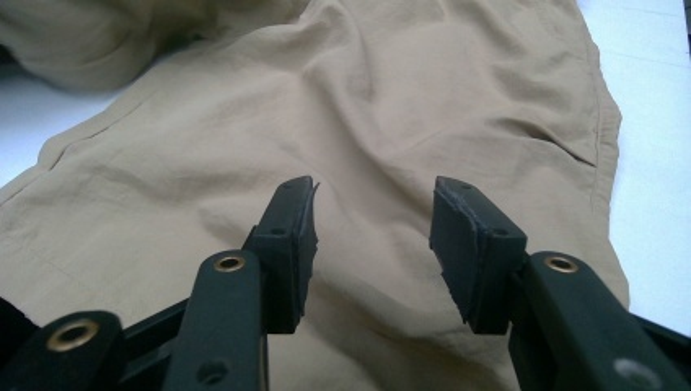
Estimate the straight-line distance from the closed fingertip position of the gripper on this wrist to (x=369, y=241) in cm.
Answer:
4.3

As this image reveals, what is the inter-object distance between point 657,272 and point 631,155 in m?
0.08

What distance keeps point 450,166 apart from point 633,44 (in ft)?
0.86

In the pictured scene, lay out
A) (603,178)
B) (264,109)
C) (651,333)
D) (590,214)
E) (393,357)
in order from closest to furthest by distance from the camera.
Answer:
(651,333), (393,357), (590,214), (603,178), (264,109)

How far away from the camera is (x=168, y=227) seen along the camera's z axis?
169mm

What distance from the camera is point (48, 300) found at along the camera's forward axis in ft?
0.48

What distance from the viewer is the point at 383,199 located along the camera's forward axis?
168mm

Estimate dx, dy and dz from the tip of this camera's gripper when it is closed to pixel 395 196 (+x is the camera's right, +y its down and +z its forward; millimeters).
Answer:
(14, -6, 52)

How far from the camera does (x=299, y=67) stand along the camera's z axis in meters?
0.25

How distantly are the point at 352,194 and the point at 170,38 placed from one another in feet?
0.63

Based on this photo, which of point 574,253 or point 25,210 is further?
point 25,210

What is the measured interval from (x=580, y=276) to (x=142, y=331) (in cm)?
8.1

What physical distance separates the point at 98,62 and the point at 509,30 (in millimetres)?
285

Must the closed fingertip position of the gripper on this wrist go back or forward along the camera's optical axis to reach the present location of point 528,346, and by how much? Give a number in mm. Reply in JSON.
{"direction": "back", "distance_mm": 45}

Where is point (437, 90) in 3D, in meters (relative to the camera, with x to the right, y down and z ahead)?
(0.059, -0.067, 0.225)

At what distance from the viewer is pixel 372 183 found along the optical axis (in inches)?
6.79

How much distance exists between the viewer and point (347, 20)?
0.23 meters

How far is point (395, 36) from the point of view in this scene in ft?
0.89

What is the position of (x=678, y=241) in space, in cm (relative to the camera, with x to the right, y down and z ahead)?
(15.9, 2.2, 16.8)

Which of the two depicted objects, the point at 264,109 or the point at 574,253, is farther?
the point at 264,109

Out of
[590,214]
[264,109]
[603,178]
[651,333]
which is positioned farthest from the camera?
[264,109]

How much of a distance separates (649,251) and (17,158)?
339 mm

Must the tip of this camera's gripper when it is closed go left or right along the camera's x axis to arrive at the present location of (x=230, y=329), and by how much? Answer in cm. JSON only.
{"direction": "left", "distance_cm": 2.6}

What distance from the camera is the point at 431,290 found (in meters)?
0.13

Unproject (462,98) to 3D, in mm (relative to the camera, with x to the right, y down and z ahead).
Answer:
(74, -61, 222)

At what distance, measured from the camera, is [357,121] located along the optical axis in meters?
0.18

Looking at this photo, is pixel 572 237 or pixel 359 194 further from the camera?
pixel 359 194
